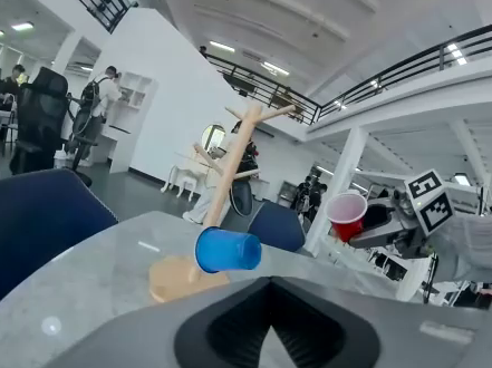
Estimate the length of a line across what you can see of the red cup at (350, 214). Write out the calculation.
Actual span ≈ 7.5 cm
Edges: (339, 195), (360, 232)
Span in pixels = √((360 - 339)² + (232 - 195)²) = 43 px
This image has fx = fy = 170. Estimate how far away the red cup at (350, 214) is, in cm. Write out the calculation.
Depth = focal length × actual span / span in pixels = 170 × 7.5 / 43 = 29.7 cm
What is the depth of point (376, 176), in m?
2.098
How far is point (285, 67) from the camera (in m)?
6.495
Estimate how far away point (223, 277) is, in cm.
33.1
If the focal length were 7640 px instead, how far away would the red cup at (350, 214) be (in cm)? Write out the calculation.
Depth = focal length × actual span / span in pixels = 7640 × 7.5 / 43 = 1332.6 cm
